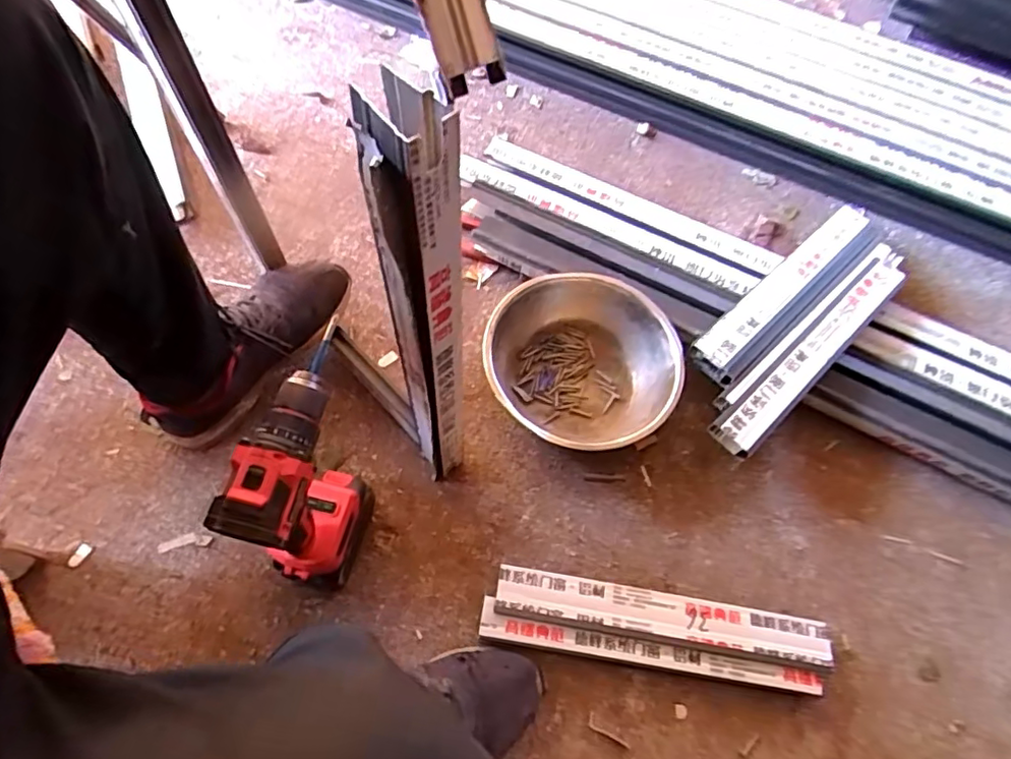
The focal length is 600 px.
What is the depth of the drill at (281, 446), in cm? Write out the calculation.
Edges: (338, 317), (242, 540)
Real size ≈ 22.6 cm
Size in the image = sqrt((338 - 242)^2 + (540 - 317)^2) = 243 px
Depth = focal length * real size / size in the image = 600 * 22.6 / 243 = 55.8 cm
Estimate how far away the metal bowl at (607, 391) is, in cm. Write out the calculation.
Edges: (481, 362), (684, 362)
Real size ≈ 25.4 cm
Size in the image = 684 - 481 = 203 px
Depth = focal length * real size / size in the image = 600 * 25.4 / 203 = 75.1 cm
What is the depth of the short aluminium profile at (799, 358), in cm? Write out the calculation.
Edges: (895, 254), (722, 444)
Real size ≈ 31.7 cm
Size in the image = sqrt((895 - 722)^2 + (444 - 254)^2) = 257 px
Depth = focal length * real size / size in the image = 600 * 31.7 / 257 = 74.0 cm
